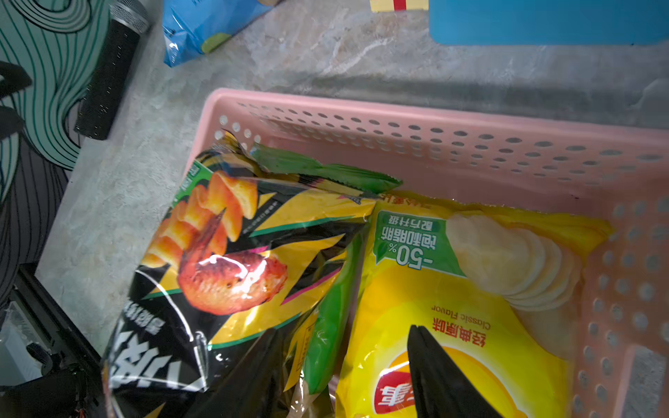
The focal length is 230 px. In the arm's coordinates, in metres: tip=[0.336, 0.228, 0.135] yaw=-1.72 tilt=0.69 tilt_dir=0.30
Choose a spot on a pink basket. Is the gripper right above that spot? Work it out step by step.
Pink basket: at (549, 166)
Going straight down, the gripper lands at: (373, 303)
Error right in the image ≈ 0.111 m
Error up in the image ≈ 0.083 m
Image right, in the arm's axes = (cos(yaw), sin(yaw)) = (cos(-1.72), sin(-1.72)) = (-0.149, -0.989)
Image up, in the arm's axes = (-sin(yaw), cos(yaw)) = (0.989, -0.149)
Move = error right · image right + error up · image up = 0.111 · (-0.149, -0.989) + 0.083 · (0.989, -0.149) = (0.066, -0.122) m
Goal = tip + move = (0.336, 0.228) + (0.066, -0.122) = (0.402, 0.106) m
Distance to move = √(0.066² + (-0.122)²) = 0.139 m
Lined up (within 0.02 m)? 0.139 ≥ 0.02, so no
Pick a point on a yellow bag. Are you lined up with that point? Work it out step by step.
Yellow bag: at (502, 331)
Going straight down, the gripper lands at: (373, 303)
Error right in the image ≈ 0.070 m
Error up in the image ≈ -0.007 m
Image right, in the arm's axes = (cos(yaw), sin(yaw)) = (cos(-1.72), sin(-1.72)) = (-0.149, -0.989)
Image up, in the arm's axes = (-sin(yaw), cos(yaw)) = (0.989, -0.149)
Move = error right · image right + error up · image up = 0.070 · (-0.149, -0.989) + (-0.007) · (0.989, -0.149) = (-0.017, -0.068) m
Goal = tip + move = (0.336, 0.228) + (-0.017, -0.068) = (0.319, 0.160) m
Distance to move = √((-0.017)² + (-0.068)²) = 0.070 m
Lined up (within 0.02 m)? 0.070 ≥ 0.02, so no
